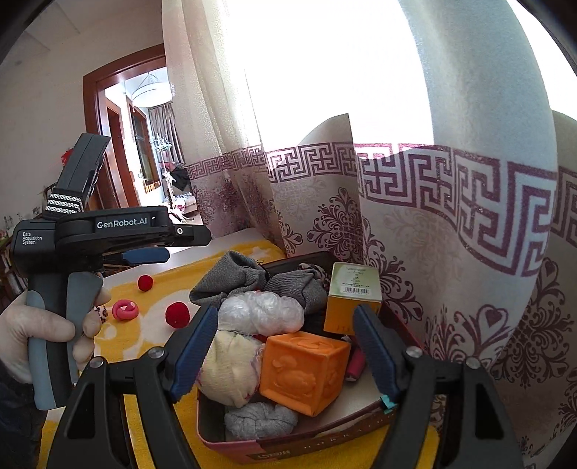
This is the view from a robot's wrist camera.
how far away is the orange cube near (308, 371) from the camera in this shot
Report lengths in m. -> 0.141 m
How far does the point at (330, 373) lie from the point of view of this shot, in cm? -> 14.1 cm
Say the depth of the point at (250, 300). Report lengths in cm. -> 19.2 cm
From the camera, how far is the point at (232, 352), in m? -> 0.150 m
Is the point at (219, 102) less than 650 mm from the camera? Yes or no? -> yes
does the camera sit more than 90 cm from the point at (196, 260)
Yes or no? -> no
